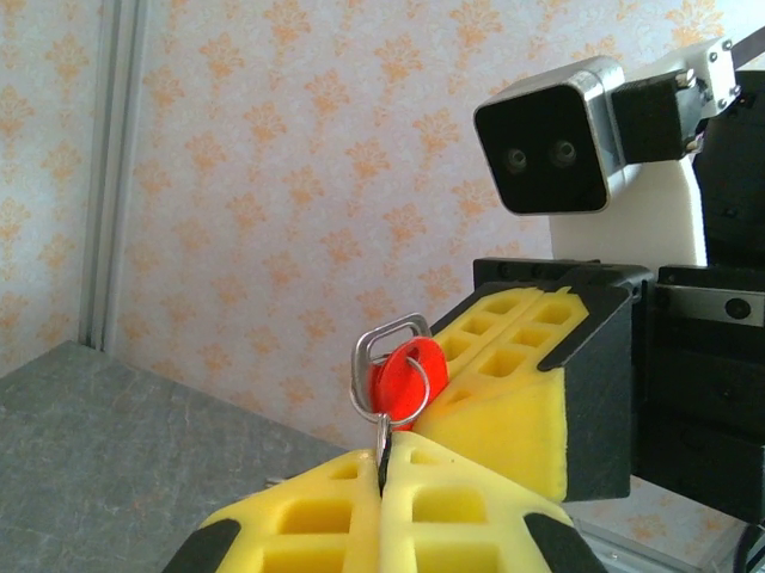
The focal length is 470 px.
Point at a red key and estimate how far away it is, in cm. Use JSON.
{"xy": [397, 387], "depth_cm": 10.8}
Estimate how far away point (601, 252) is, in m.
0.168
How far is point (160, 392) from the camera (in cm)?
68.3
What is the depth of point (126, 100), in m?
0.608
